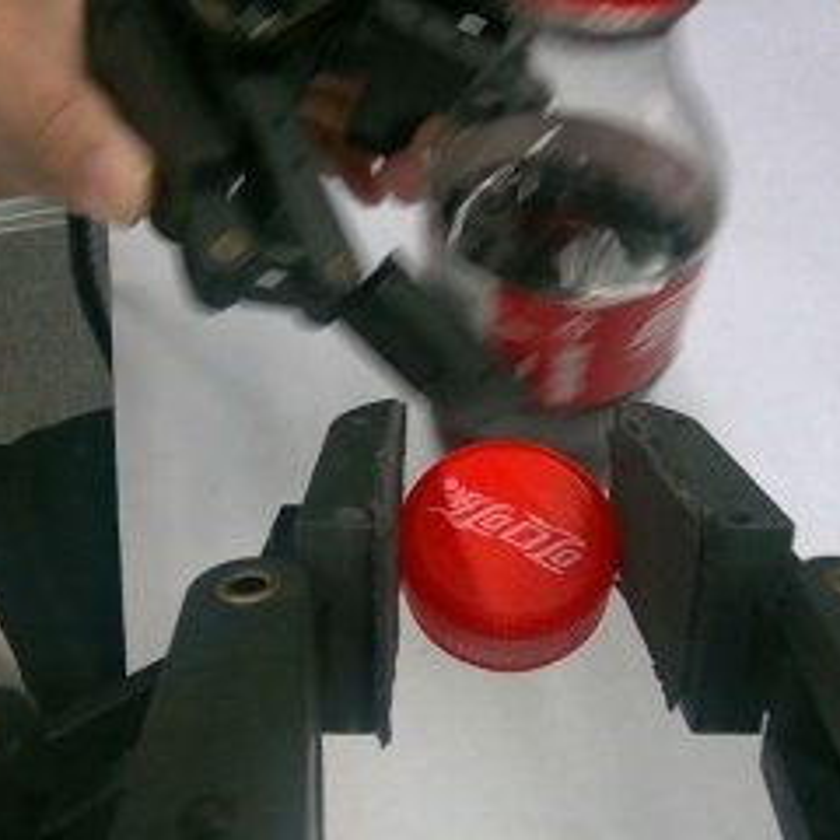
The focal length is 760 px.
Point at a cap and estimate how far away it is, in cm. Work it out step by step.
Position in the image: (509, 551)
Opposite edges: (509, 442), (509, 670)
Apparent size = 670 - 442 = 228 px
Real size: about 2.9 cm
Depth = focal length * real size / apparent size = 760 * 2.9 / 228 = 9.7 cm
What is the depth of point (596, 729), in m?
0.26
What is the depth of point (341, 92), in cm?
19.9
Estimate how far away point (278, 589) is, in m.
0.07
